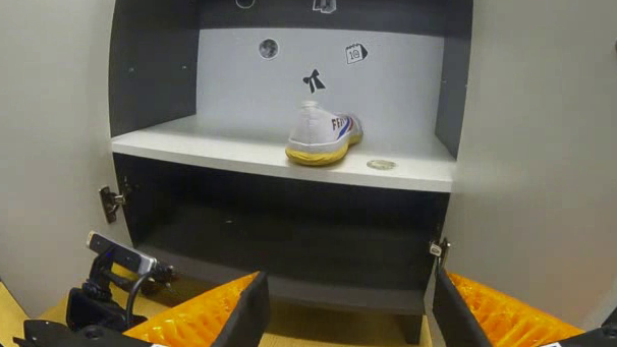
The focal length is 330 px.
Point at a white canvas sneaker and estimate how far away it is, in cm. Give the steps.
Location: (330, 131)
Edges: (294, 128), (348, 147)
Size in the image = √((348 − 294)² + (147 − 128)²) = 57 px
True size ≈ 6.4 cm
Distance = focal length × true size / size in the image = 330 × 6.4 / 57 = 37.1 cm
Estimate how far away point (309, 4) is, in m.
0.545
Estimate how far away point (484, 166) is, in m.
0.258
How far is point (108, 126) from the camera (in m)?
0.363
